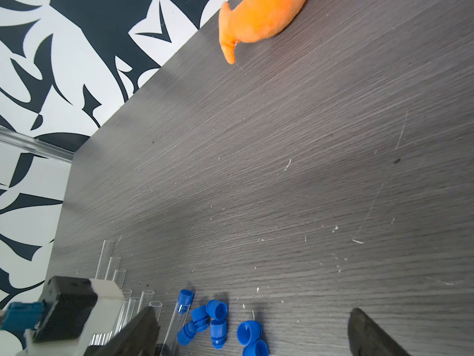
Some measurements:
What is the distance that the fingertips are from the blue stopper at pixel (249, 329), in centimetres? 10.4 cm
